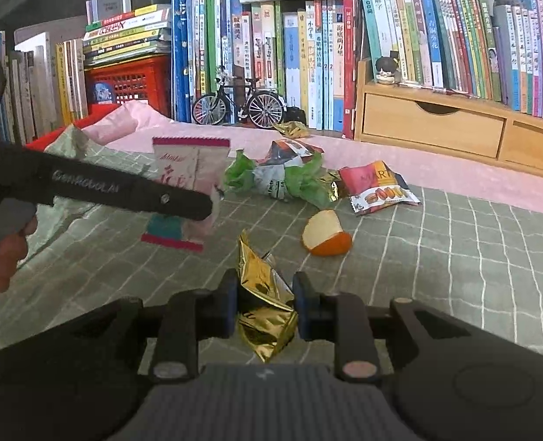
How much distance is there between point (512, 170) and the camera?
15.40 inches

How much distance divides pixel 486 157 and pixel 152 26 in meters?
0.63

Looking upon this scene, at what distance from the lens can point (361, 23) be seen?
0.42 meters

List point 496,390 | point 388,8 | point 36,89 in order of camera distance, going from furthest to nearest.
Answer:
1. point 36,89
2. point 388,8
3. point 496,390

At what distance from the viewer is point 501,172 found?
0.39 metres

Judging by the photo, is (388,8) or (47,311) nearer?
(47,311)

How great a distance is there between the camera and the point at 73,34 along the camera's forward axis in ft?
2.13

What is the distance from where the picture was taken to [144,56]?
522mm

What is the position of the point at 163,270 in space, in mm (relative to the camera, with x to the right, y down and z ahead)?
(-86, 40, 247)

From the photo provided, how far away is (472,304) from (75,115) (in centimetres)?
74.8

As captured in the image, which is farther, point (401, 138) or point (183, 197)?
point (401, 138)

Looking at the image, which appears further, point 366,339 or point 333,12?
point 333,12

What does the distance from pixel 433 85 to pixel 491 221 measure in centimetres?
28.2

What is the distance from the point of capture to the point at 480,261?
0.775ft

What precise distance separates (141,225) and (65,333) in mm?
252

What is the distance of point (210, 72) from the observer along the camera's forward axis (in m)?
0.55

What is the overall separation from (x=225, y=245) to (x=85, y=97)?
1.859 ft

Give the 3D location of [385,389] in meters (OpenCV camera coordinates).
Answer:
(0.022, 0.032, 0.053)

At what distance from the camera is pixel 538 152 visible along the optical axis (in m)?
0.37

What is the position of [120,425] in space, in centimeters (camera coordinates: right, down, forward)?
(-2.4, 3.4, 4.0)

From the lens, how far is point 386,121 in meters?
0.47

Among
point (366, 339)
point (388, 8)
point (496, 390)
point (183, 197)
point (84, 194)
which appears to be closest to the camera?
point (496, 390)

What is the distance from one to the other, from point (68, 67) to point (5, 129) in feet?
0.68
